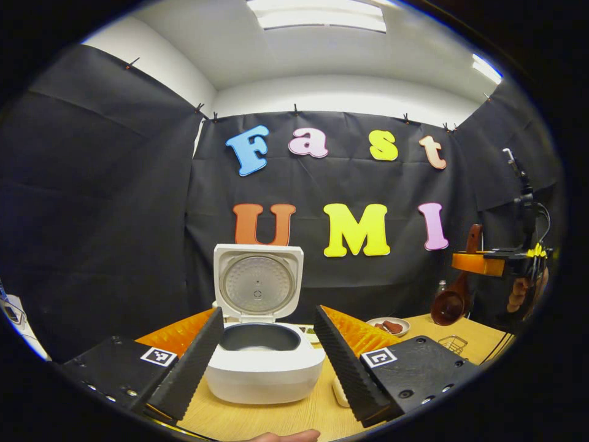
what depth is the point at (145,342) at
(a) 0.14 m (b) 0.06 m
b
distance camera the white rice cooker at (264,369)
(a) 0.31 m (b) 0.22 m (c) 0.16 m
b
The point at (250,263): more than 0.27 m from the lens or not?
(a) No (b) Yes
b
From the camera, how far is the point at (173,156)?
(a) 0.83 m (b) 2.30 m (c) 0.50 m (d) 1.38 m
a
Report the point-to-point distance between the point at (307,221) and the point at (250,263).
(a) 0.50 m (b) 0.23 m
a
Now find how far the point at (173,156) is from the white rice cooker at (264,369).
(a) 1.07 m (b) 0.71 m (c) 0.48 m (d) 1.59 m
a
